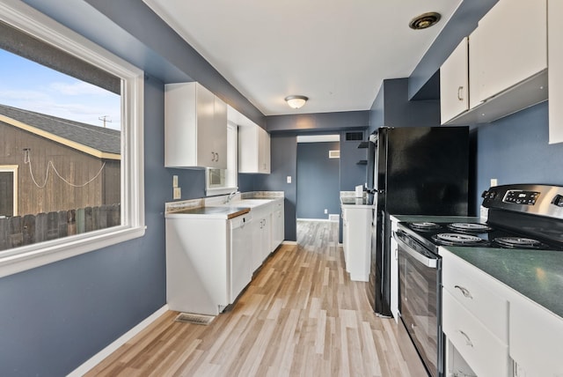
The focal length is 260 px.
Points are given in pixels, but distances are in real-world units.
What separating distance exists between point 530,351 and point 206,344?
187 centimetres

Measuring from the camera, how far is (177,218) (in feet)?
7.87

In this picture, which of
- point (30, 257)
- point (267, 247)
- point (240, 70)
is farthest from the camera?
point (267, 247)

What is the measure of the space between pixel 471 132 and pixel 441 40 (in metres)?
0.81

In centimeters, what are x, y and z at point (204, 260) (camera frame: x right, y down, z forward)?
(-69, 64, 235)

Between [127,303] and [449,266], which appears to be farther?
[127,303]

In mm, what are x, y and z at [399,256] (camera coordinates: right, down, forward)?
(842, 485, 1862)

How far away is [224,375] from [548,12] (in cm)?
232

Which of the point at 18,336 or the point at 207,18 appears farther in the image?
the point at 207,18

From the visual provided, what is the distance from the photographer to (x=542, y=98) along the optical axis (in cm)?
136

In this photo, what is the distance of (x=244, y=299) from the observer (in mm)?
2652

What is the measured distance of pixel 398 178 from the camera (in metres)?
2.27

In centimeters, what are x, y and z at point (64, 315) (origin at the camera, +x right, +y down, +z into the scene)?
(-126, 74, 153)

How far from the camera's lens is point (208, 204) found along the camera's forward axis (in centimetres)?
315

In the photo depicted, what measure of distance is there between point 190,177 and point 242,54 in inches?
52.7

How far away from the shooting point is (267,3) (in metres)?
1.69

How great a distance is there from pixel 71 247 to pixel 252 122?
2992 millimetres

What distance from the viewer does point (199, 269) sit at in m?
2.36

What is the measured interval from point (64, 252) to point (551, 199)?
2.62 m

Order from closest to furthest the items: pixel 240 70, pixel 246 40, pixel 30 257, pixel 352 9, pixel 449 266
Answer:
pixel 449 266, pixel 30 257, pixel 352 9, pixel 246 40, pixel 240 70

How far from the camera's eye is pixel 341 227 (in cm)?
498

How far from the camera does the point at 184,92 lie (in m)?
2.37

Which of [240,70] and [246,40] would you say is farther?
[240,70]
